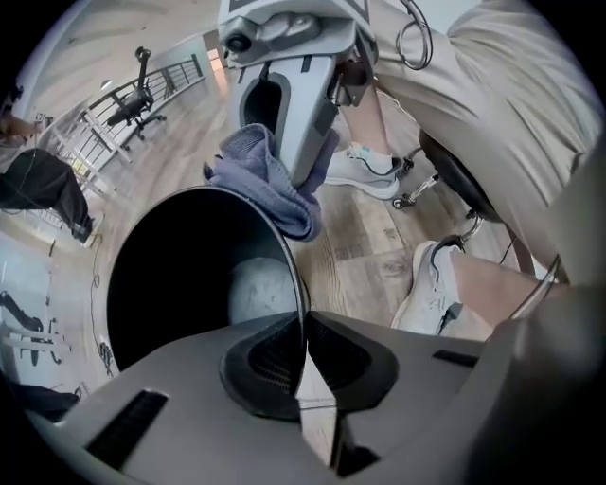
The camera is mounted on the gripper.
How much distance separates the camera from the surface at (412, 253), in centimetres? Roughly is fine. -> 33 cm
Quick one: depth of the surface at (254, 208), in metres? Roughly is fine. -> 0.11 m
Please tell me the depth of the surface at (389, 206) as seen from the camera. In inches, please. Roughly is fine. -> 15 in
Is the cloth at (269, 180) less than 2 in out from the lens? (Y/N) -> N
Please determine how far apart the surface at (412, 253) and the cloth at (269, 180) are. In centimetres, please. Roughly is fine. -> 40 cm
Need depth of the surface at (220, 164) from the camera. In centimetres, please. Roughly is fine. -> 9 cm
